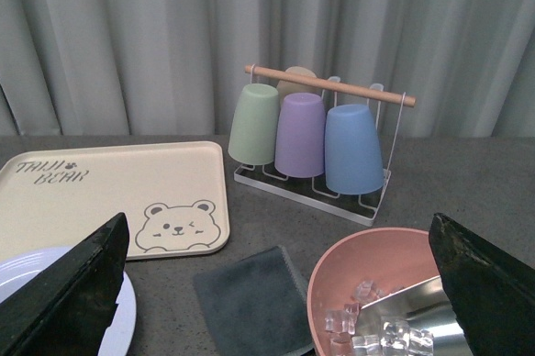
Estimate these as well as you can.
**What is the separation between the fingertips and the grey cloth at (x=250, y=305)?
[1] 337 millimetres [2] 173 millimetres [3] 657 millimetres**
[1]

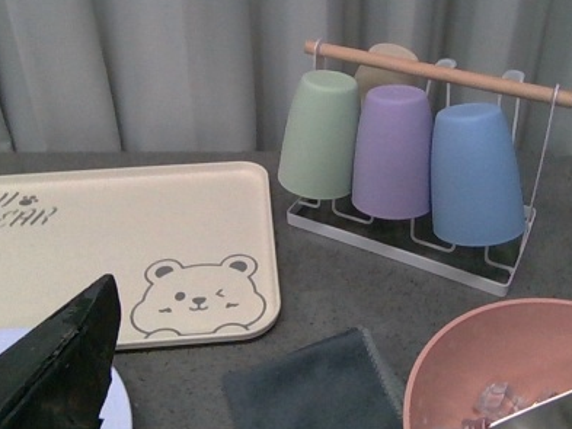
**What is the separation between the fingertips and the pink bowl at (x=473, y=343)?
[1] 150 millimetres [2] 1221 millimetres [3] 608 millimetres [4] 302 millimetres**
[4]

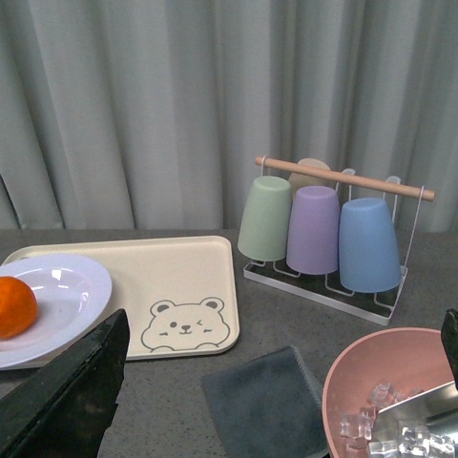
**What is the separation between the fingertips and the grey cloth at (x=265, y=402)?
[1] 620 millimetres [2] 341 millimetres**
[2]

